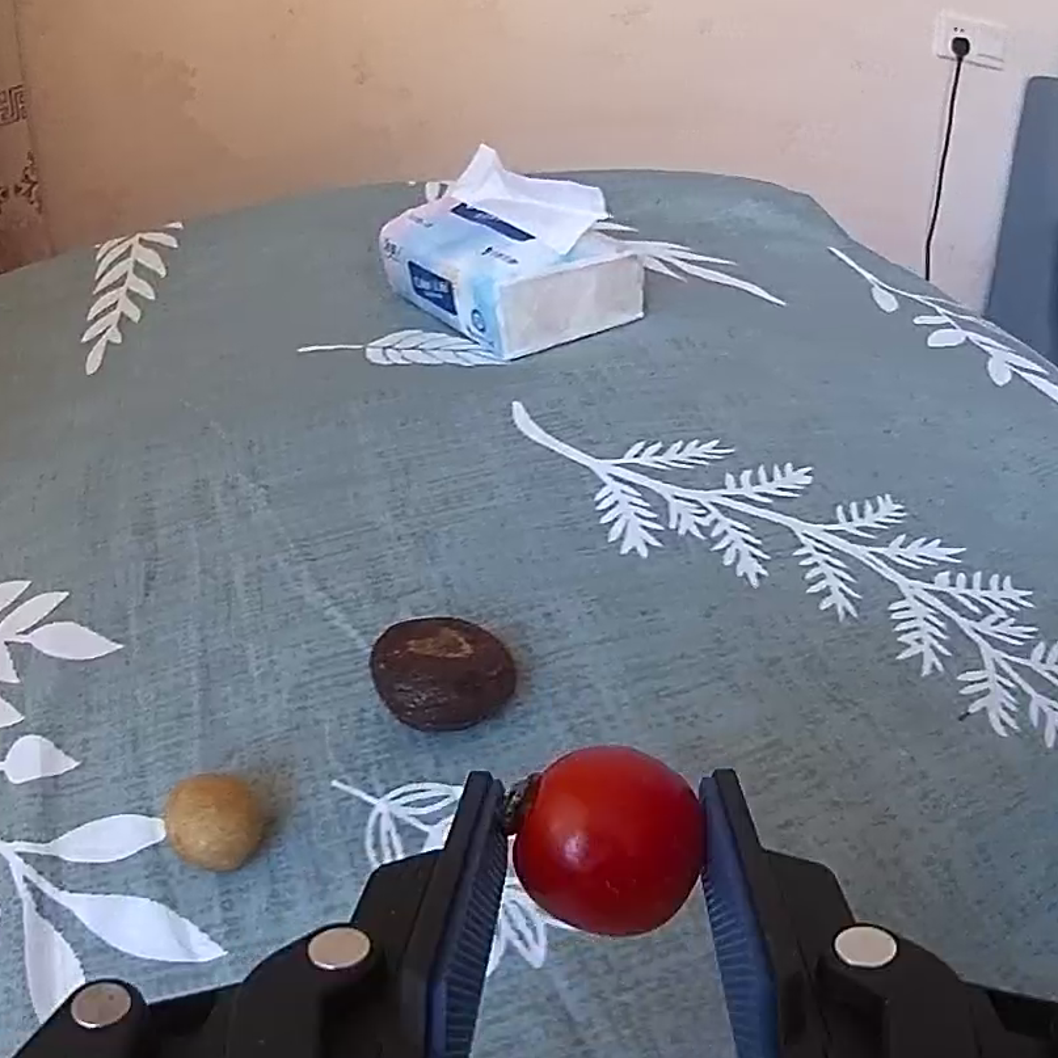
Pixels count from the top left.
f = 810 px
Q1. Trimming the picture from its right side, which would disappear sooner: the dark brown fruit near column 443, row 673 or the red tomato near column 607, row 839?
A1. the red tomato

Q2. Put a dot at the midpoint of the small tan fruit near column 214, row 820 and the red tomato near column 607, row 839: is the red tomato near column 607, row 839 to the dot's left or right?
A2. right

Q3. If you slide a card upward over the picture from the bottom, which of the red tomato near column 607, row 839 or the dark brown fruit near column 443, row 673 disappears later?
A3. the dark brown fruit

